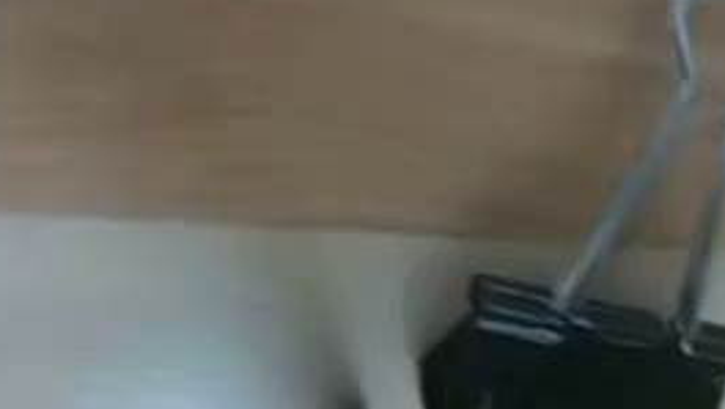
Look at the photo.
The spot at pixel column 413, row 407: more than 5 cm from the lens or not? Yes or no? Yes
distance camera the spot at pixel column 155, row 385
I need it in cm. 10.5 cm
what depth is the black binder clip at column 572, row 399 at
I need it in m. 0.100 m
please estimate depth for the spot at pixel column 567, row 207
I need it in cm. 9.6 cm
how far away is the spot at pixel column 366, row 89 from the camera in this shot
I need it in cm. 8.8 cm
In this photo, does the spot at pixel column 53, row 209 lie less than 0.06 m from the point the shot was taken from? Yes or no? No
